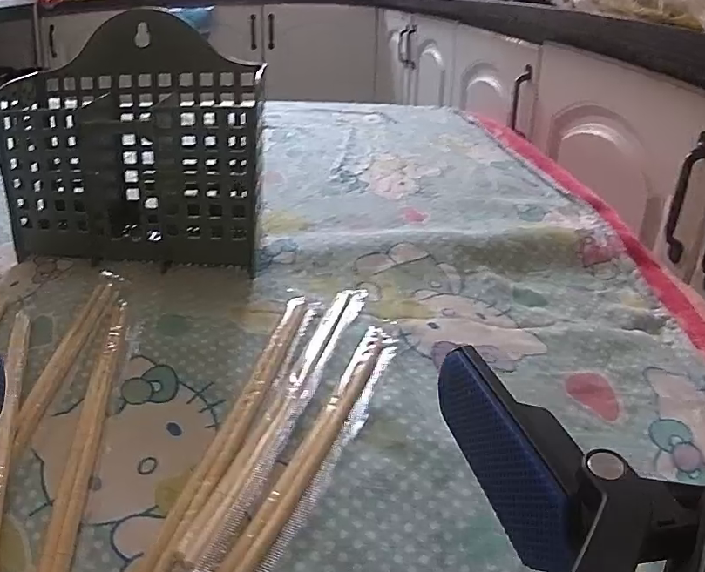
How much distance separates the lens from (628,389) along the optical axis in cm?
25.9

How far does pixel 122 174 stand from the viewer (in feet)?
0.998

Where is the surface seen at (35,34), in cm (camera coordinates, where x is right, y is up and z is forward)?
(-110.2, 88.7, 149.9)

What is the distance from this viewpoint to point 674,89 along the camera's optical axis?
1.398 ft

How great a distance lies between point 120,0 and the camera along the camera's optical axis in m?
1.550

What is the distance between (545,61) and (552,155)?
132mm

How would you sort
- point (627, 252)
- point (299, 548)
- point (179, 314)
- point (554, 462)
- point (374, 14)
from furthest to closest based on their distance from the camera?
point (374, 14)
point (627, 252)
point (179, 314)
point (299, 548)
point (554, 462)

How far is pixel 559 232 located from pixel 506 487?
13.70 inches

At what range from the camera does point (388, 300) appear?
12.75 inches

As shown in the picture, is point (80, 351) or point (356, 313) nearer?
point (80, 351)

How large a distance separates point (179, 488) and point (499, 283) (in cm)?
24.3

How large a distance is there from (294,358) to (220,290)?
0.260ft

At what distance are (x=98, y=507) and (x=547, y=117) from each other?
71.6cm

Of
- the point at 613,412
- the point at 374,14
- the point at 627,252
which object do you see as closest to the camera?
the point at 613,412

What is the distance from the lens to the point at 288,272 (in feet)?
1.126

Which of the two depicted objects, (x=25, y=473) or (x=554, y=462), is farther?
(x=25, y=473)

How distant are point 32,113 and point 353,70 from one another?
1686 mm

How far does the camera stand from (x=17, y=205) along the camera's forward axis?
1.001 feet

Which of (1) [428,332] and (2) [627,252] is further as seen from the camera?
(2) [627,252]

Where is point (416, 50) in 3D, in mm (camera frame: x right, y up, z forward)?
(195, 616, 1332)

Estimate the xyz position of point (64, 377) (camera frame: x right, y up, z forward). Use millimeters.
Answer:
(-137, -49, 233)

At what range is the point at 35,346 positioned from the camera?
0.808 feet

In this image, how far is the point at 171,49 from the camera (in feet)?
1.069
